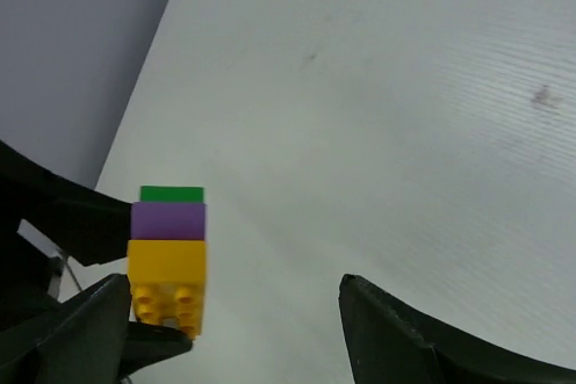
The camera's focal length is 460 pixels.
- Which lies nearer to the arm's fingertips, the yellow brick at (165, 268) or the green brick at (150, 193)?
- the yellow brick
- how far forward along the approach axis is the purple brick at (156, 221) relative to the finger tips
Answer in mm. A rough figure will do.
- 46 mm
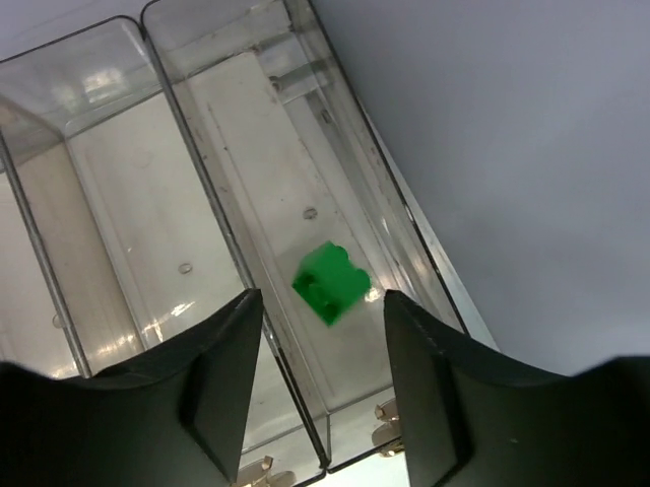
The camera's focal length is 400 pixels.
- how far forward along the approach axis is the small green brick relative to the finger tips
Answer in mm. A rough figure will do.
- 47 mm
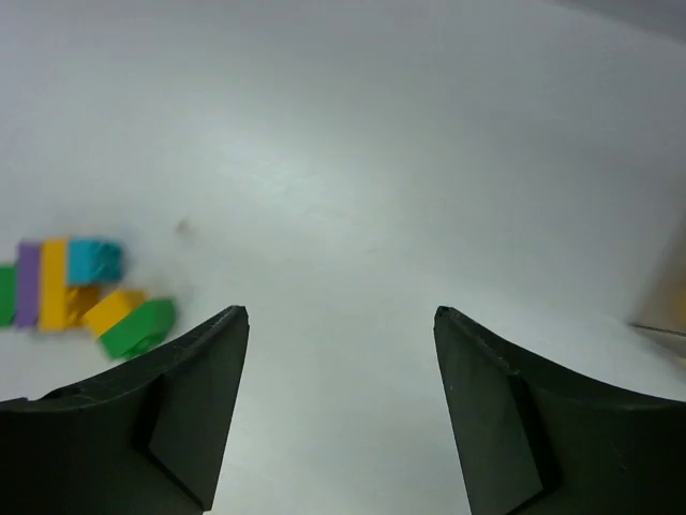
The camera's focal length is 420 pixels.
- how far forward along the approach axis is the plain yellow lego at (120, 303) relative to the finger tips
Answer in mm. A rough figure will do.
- 79 mm
